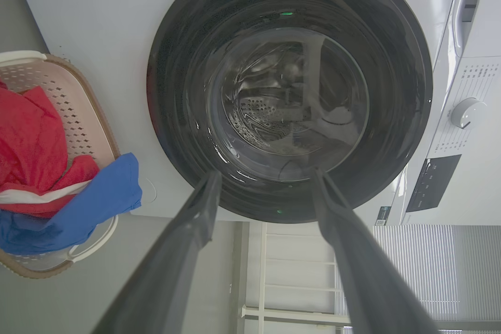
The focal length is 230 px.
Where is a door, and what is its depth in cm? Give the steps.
Position in the image: (175, 93)
Endpoints: (150, 111), (428, 111)
Apparent size = 428 − 150 = 278 px
Physical size ≈ 48.8 cm
Depth = focal length × physical size ÷ apparent size = 230 × 48.8 ÷ 278 = 40.4 cm
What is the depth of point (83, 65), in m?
0.424
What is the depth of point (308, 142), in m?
0.500
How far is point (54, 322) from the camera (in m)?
0.450
